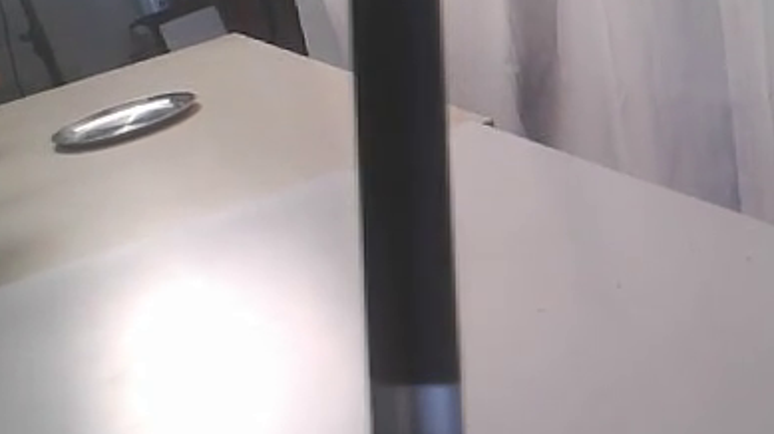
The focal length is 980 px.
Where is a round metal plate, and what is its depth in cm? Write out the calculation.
Pixel: (136, 118)
Edge pixels: (53, 141), (195, 101)
Span in the image = sqrt((195 - 53)^2 + (141 - 101)^2) = 148 px
Actual span: about 24.1 cm
Depth = focal length * actual span / span in the image = 980 * 24.1 / 148 = 159.6 cm
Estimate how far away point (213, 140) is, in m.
1.439
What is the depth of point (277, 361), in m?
0.750
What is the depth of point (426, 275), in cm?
10.2
